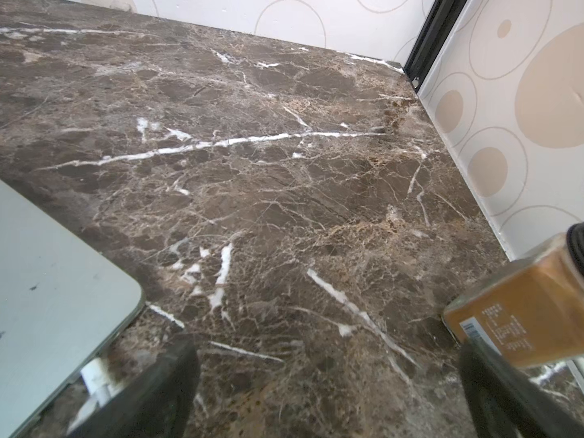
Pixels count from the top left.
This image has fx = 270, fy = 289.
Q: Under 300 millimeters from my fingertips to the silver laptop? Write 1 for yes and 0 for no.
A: 1
